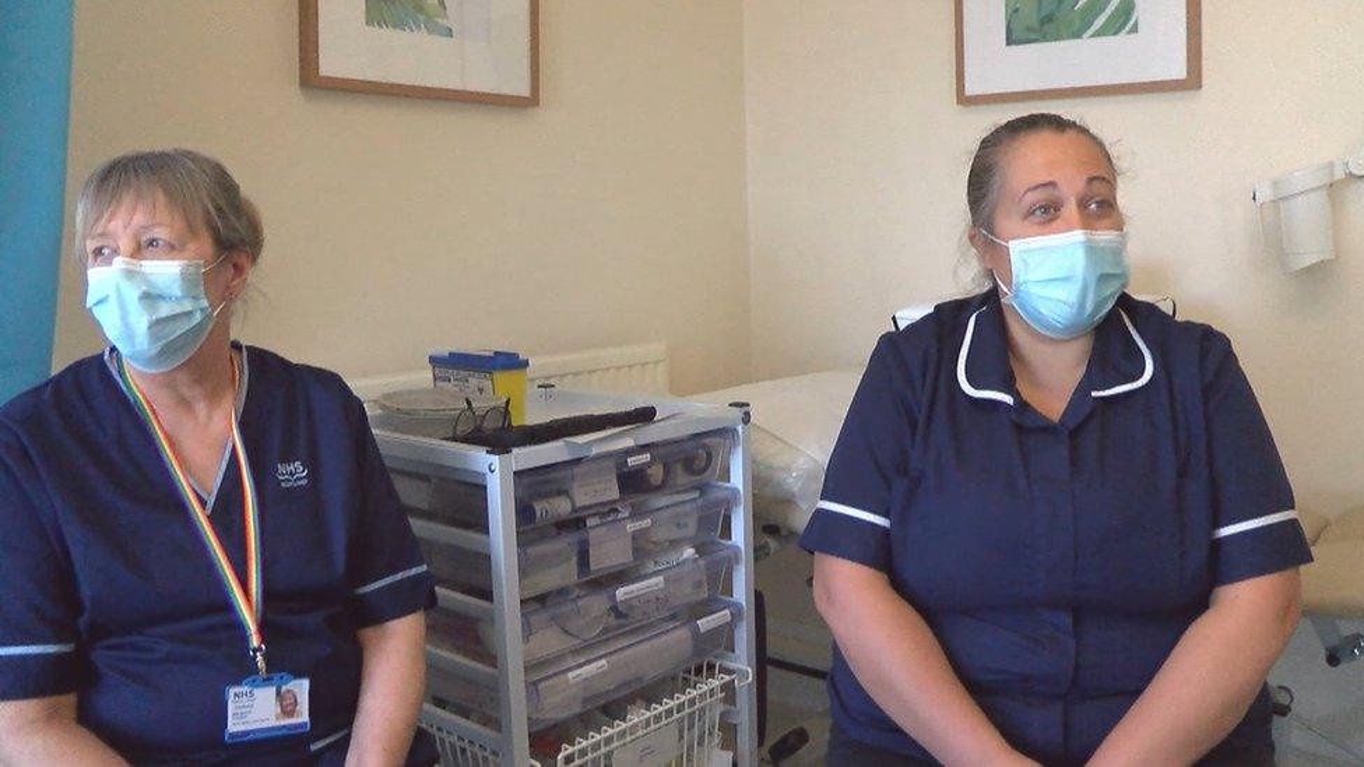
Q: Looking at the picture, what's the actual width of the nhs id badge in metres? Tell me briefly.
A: About 0.09 m, judging by the image.
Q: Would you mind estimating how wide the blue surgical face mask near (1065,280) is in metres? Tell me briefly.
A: Approximately 0.15 m.
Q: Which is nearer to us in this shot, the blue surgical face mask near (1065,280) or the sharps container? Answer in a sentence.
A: I'd say the blue surgical face mask.
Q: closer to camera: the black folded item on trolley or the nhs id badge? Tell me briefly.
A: the nhs id badge
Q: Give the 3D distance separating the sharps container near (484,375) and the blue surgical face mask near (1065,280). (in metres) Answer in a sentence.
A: I get 0.87 m.
